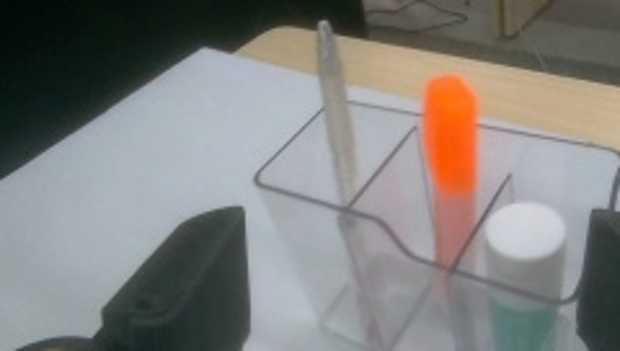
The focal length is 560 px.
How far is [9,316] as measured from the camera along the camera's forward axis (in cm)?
35.5

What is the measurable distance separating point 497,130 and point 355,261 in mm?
76

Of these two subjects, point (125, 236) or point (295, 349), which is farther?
point (125, 236)

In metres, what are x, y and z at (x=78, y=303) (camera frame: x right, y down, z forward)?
(-0.138, 0.078, 0.348)

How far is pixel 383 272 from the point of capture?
0.212 m

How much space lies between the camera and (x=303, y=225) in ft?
0.742

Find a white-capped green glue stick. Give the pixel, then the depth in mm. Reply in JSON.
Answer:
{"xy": [525, 295], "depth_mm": 171}

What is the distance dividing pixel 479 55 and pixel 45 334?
164.5cm

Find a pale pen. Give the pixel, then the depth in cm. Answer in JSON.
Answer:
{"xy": [334, 117], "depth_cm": 24.5}

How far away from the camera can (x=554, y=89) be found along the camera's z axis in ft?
1.404

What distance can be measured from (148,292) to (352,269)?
0.161 meters

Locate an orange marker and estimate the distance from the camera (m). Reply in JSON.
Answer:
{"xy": [448, 156], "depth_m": 0.204}

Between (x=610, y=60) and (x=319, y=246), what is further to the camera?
(x=610, y=60)

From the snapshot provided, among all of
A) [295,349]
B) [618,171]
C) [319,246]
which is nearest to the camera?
[618,171]

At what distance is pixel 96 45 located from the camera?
1.040m

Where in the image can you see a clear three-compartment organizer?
[293,205]

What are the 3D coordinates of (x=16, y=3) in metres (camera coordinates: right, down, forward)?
(-0.445, -0.262, 0.919)

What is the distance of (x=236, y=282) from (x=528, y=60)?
5.776 ft

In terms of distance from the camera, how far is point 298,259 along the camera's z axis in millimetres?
251

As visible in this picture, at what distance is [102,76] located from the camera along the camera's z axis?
1.058 meters

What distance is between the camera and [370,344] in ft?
0.864
